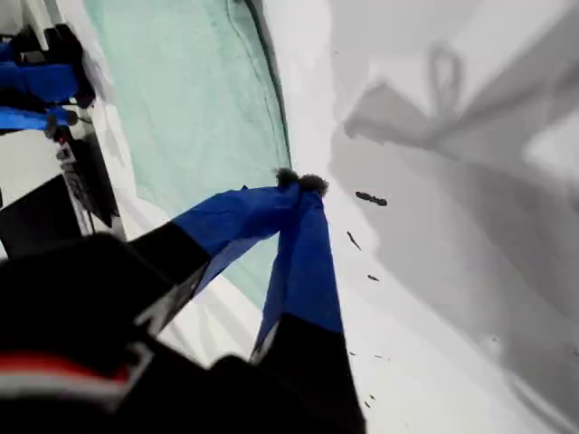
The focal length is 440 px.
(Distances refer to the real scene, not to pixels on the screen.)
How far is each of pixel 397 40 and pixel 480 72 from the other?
0.030 metres

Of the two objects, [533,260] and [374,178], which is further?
[374,178]

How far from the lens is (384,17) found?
0.136 metres

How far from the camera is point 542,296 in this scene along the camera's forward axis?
0.120 metres

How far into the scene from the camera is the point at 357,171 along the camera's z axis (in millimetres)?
169

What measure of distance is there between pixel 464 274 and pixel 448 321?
21 millimetres

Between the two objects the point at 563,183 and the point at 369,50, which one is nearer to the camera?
the point at 563,183

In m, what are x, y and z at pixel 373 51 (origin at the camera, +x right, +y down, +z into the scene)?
(0.028, -0.054, 0.144)

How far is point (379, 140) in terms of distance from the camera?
15.4cm

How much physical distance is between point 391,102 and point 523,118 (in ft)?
0.144

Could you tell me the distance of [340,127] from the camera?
169mm

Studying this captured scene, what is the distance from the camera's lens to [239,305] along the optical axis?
0.333 m

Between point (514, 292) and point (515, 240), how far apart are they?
1.6cm

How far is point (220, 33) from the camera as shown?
0.740 feet

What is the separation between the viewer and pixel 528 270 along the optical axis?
0.122 m

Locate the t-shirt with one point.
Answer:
(200, 100)

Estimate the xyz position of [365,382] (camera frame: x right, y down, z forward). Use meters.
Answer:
(0.036, 0.077, 0.207)
